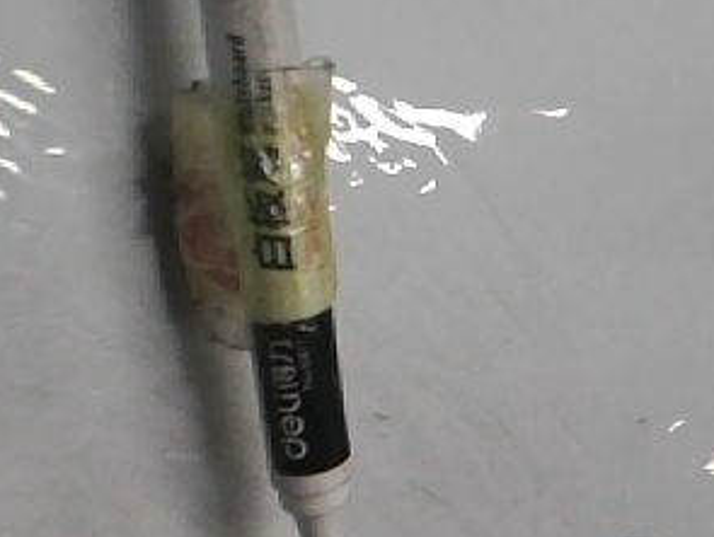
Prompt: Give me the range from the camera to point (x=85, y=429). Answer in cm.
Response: The depth is 20.7 cm.

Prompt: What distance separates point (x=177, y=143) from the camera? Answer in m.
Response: About 0.196 m from the camera.

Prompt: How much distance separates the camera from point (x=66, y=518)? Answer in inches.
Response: I'd say 8.2 in.

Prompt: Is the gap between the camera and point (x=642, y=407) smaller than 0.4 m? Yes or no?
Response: Yes

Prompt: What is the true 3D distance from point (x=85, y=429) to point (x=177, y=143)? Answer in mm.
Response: Approximately 53 mm.

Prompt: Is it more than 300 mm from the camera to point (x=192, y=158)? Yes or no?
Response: No

